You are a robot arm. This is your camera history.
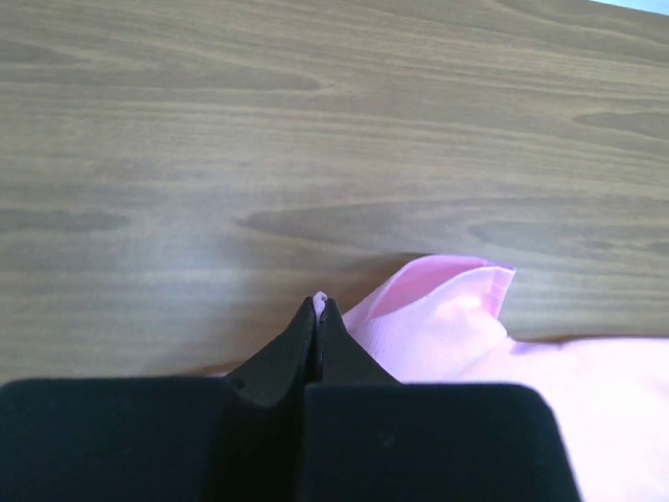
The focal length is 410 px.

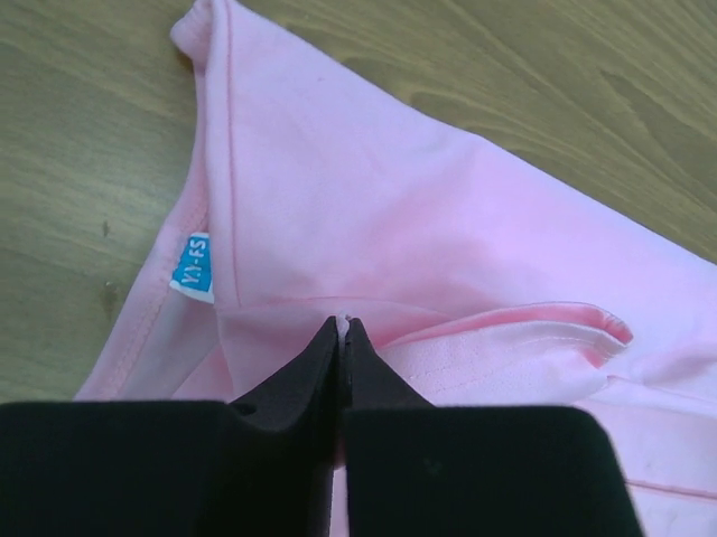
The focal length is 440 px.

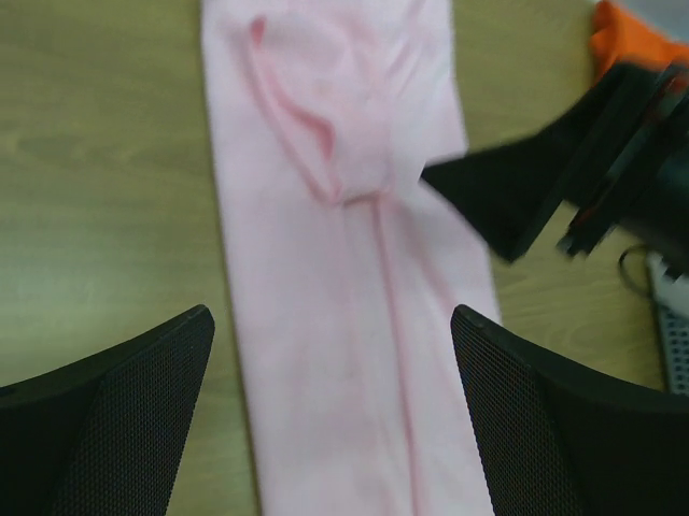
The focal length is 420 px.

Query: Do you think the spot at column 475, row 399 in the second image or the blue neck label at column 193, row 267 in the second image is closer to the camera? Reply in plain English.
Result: The blue neck label at column 193, row 267 in the second image, it seems.
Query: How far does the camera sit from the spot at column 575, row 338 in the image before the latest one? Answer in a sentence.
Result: The spot at column 575, row 338 in the image before the latest one sits about 19.7 cm away.
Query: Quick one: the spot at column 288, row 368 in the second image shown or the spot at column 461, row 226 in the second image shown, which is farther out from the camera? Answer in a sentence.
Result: I'd go with the spot at column 461, row 226 in the second image shown.
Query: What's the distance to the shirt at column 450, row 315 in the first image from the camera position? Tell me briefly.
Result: It's 20.8 cm away.
